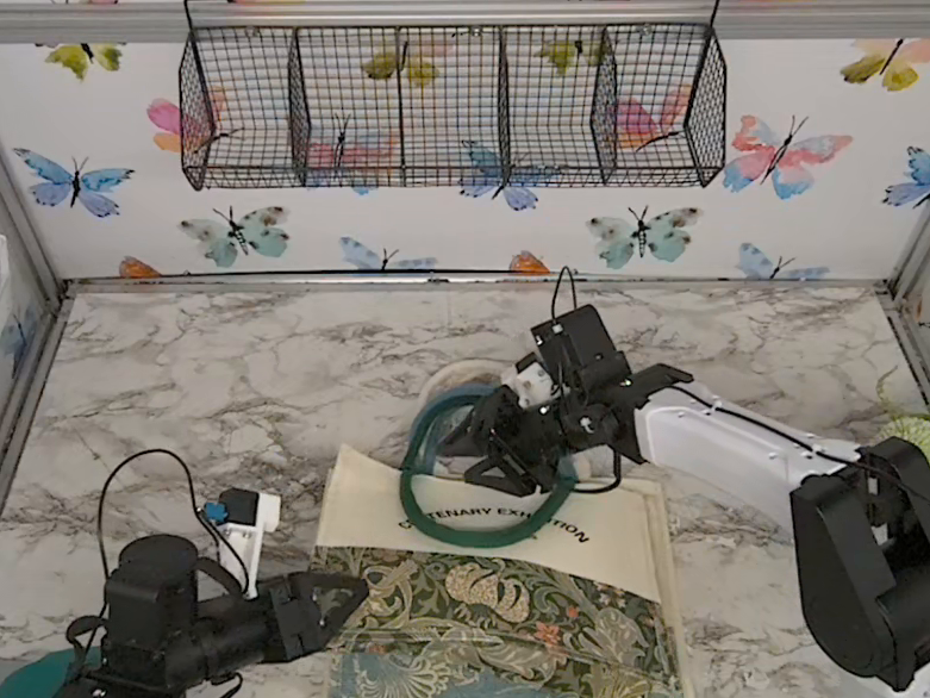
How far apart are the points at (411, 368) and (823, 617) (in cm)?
66.2
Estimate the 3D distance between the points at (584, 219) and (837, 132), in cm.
32.4
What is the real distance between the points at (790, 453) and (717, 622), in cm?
39.7
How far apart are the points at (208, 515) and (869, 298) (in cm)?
95.0
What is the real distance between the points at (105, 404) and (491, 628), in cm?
60.4
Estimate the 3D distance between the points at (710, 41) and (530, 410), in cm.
43.5
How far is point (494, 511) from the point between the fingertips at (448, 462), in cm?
7.0
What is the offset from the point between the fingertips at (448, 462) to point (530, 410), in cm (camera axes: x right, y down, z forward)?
7.8, -5.8, -7.7
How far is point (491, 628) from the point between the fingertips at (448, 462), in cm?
21.4
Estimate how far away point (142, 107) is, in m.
1.067
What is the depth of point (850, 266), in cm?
125.5
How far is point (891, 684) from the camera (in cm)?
56.0
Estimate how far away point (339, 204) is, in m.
1.186
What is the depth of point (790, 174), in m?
1.151
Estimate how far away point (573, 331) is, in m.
0.790
